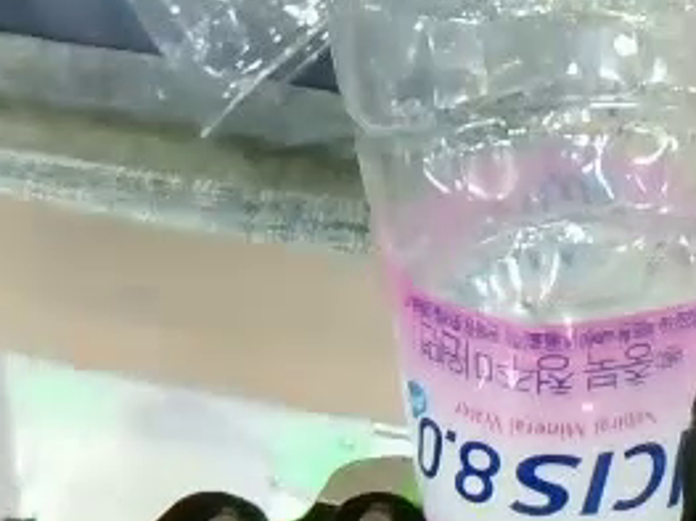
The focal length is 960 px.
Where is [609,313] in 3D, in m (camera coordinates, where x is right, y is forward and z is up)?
(0.024, 0.086, -0.005)

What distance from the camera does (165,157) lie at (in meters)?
0.32

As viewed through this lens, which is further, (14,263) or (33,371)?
(33,371)

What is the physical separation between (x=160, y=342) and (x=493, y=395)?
336 millimetres

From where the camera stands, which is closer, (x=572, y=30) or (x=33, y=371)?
(x=572, y=30)

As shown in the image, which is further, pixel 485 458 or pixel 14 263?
pixel 14 263

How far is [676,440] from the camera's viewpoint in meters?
0.09

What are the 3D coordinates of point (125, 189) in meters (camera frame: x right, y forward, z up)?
(-0.072, 0.306, 0.022)

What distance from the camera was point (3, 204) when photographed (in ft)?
1.29

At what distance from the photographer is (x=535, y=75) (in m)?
0.08

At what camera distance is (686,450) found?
0.312 feet

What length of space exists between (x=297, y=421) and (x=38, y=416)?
17.7 cm

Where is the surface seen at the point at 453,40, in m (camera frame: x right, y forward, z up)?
(0.009, 0.085, 0.020)

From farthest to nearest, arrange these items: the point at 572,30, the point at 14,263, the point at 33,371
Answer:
the point at 33,371
the point at 14,263
the point at 572,30

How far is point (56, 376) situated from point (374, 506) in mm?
532

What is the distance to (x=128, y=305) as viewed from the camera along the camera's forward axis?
40.7cm

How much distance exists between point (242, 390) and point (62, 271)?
0.305 ft

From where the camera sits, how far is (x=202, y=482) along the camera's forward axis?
576 mm

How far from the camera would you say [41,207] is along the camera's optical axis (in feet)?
1.28

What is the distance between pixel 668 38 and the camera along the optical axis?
80mm

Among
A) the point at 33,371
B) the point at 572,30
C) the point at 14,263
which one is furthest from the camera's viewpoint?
the point at 33,371

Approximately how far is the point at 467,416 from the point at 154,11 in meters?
0.27

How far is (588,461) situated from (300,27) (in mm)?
254
